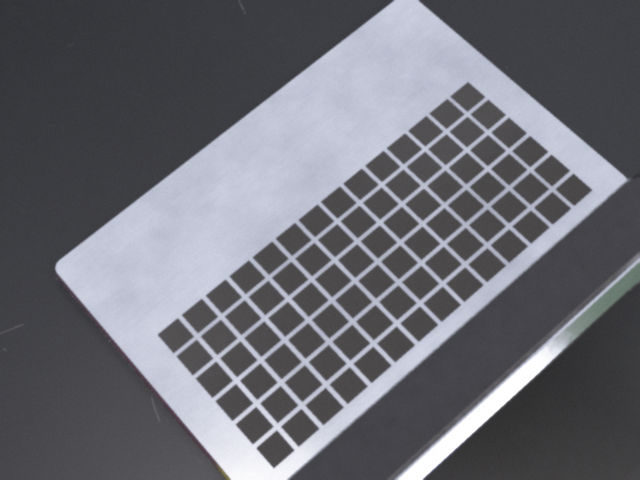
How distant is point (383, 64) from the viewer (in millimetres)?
753

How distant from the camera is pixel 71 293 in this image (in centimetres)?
70.1

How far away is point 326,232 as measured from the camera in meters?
0.704

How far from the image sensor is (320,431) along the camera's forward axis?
650mm

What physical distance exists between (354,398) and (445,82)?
22.6 cm

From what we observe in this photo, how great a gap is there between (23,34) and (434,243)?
0.339 m

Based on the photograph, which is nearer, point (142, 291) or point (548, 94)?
point (142, 291)

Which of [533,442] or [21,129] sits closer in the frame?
[533,442]

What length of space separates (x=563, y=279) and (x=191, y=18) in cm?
36.1

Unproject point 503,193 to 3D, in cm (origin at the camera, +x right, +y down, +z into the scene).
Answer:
(11.6, -2.9, 70.6)

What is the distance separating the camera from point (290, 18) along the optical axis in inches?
31.10

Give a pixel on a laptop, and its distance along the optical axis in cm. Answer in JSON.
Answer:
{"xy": [363, 260], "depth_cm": 69.2}

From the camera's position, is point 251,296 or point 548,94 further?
point 548,94

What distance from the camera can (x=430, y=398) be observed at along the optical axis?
1.795 feet

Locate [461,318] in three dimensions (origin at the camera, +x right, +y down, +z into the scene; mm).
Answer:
(85, 47, 673)

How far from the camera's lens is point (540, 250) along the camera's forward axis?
0.687m

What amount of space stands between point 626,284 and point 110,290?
33.8 cm

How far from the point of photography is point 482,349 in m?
0.561
